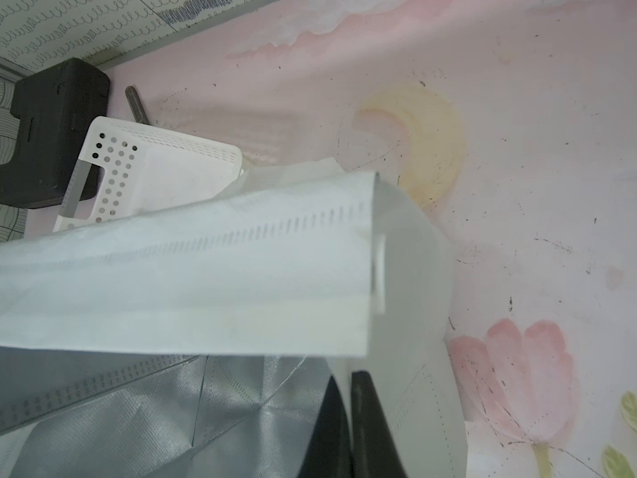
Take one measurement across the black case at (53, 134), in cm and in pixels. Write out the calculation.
True size ≈ 24.5 cm
Opposite edges: (39, 207), (68, 60)
Size in the image = √((68 − 39)² + (207 − 60)²) = 150 px
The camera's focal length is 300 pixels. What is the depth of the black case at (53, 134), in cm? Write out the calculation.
Distance from the camera = focal length × true size ÷ size in the image = 300 × 24.5 ÷ 150 = 49.0 cm
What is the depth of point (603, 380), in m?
0.258
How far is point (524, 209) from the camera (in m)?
0.301
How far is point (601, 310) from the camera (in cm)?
26.7
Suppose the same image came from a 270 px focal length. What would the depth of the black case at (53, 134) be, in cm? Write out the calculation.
Distance from the camera = focal length × true size ÷ size in the image = 270 × 24.5 ÷ 150 = 44.1 cm
